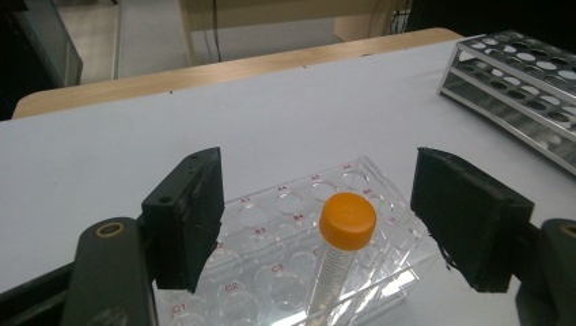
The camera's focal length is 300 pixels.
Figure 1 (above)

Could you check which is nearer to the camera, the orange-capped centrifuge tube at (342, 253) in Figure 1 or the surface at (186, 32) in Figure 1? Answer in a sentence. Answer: Weighing the orange-capped centrifuge tube at (342, 253) in Figure 1 against the surface at (186, 32) in Figure 1 for camera distance, the nearer is the orange-capped centrifuge tube at (342, 253) in Figure 1.
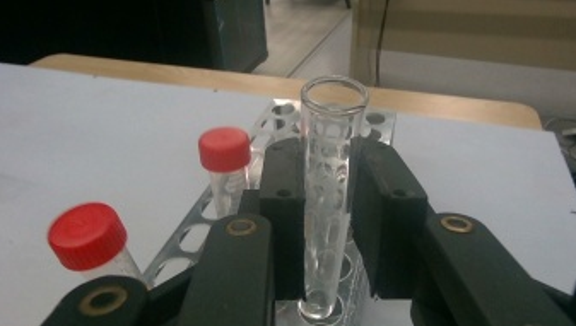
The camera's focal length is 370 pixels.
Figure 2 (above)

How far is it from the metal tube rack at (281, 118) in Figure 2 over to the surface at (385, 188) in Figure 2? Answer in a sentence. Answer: The direct distance between the metal tube rack at (281, 118) in Figure 2 and the surface at (385, 188) in Figure 2 works out to 21.6cm.
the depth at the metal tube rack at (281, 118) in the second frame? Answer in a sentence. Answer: Judging by eye, the metal tube rack at (281, 118) in the second frame is 28.8cm from the camera.
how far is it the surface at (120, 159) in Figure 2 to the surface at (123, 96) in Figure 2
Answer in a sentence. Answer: The surface at (120, 159) in Figure 2 and the surface at (123, 96) in Figure 2 are 14.9cm apart.
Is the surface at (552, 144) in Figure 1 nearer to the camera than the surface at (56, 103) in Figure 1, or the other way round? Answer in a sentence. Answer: Of the surface at (56, 103) in Figure 1 and the surface at (552, 144) in Figure 1, the shallower in depth is the surface at (552, 144) in Figure 1.
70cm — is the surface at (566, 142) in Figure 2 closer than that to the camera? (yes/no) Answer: no
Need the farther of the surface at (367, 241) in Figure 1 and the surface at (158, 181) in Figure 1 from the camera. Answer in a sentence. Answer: Out of the surface at (367, 241) in Figure 1 and the surface at (158, 181) in Figure 1, the one further from the camera is the surface at (158, 181) in Figure 1.
